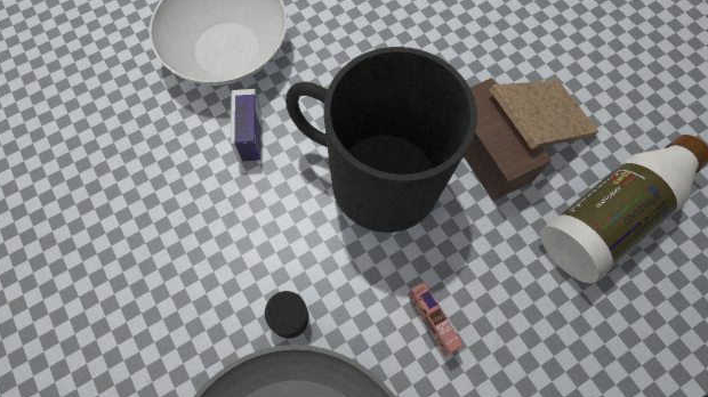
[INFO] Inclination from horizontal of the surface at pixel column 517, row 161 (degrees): 0
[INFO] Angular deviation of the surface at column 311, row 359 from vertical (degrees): 49
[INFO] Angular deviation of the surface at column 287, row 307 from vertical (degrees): 90
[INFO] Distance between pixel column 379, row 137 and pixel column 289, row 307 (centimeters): 16.8
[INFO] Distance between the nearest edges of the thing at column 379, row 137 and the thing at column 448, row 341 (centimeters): 4.7
